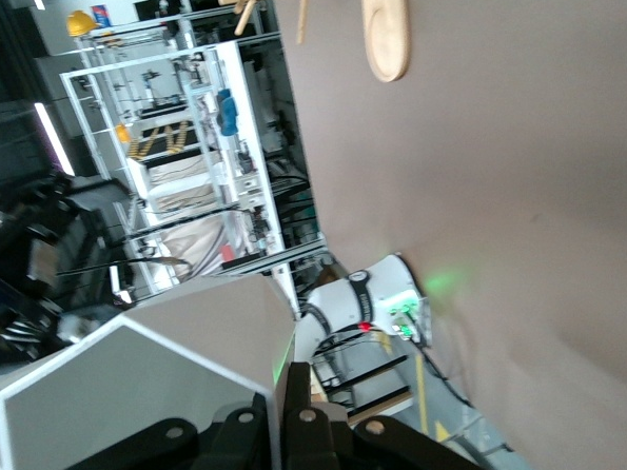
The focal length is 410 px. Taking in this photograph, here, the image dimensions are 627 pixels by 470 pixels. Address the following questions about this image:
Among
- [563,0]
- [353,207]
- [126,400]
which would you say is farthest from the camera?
[353,207]

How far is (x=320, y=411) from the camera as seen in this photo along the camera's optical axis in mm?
119

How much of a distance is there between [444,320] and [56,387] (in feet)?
2.918

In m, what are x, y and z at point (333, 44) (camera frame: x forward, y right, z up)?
(1.039, 0.051, 0.487)

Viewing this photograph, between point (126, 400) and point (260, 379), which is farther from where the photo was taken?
point (126, 400)

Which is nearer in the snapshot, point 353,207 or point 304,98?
point 353,207

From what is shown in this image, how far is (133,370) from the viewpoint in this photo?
160mm

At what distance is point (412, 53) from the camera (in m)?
0.724

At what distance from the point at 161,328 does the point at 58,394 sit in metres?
0.044

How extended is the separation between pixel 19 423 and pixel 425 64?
0.731m

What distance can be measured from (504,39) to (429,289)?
571 millimetres

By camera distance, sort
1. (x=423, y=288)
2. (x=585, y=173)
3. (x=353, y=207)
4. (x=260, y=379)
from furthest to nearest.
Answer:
1. (x=353, y=207)
2. (x=423, y=288)
3. (x=585, y=173)
4. (x=260, y=379)

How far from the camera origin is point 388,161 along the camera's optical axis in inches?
37.27

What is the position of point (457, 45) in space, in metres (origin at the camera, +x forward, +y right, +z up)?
(0.609, 0.217, 0.285)

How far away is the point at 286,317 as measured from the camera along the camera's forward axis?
185mm

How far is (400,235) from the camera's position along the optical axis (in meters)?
1.006

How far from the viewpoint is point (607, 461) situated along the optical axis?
0.577 m

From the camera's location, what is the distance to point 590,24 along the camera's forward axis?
1.355 feet

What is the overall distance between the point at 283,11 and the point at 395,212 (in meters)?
0.818

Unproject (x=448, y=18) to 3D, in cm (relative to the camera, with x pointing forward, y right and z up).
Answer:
(60.8, 20.3, 32.6)

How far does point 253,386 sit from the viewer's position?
126mm

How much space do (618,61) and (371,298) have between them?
67.7 centimetres

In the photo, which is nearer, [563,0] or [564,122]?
[563,0]
